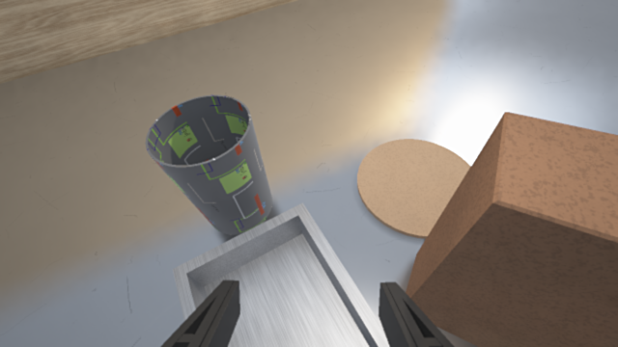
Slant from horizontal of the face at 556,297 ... 90 deg
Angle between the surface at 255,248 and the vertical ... 0 deg
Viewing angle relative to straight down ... 38 deg
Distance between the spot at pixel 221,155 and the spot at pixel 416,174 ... 6.2 in
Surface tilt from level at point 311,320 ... 0 deg
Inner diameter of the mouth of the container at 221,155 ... 2.3 in
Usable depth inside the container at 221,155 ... 3.1 in
